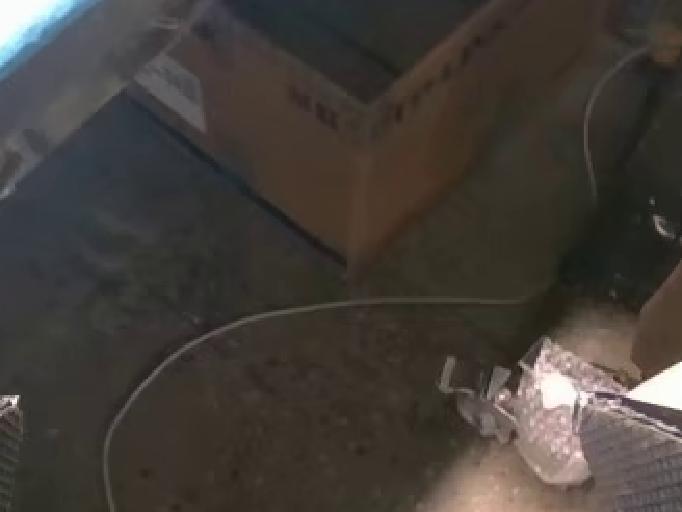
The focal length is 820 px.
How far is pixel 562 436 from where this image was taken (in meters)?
0.83

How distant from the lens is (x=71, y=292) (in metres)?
0.93

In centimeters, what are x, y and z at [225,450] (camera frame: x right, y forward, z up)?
(-12.1, 85.2, -20.5)

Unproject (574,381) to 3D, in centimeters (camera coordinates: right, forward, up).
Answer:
(22.5, 84.8, -12.5)

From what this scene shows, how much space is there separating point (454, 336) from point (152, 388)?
0.34 m

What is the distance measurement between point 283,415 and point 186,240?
0.25 meters

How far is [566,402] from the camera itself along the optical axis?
0.83 metres

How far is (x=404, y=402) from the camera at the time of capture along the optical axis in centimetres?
90.4

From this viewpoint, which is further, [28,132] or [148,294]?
[148,294]

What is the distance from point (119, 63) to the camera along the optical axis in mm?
269

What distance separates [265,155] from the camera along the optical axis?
917mm

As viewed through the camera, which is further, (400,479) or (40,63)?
(400,479)

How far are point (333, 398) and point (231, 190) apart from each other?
29.8 centimetres

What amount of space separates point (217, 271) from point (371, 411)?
0.788 feet

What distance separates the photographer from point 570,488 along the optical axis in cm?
87.7

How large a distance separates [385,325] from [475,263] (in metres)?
0.14

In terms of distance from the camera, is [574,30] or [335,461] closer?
[335,461]

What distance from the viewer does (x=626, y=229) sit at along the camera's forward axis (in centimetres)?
93.7

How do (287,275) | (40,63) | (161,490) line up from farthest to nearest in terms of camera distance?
1. (287,275)
2. (161,490)
3. (40,63)

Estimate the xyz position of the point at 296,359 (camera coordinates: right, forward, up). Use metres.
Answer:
(-0.051, 0.915, -0.115)

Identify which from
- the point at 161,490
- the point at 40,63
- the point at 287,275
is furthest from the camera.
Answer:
the point at 287,275

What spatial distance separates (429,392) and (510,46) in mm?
374

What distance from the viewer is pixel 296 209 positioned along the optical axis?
0.95 m
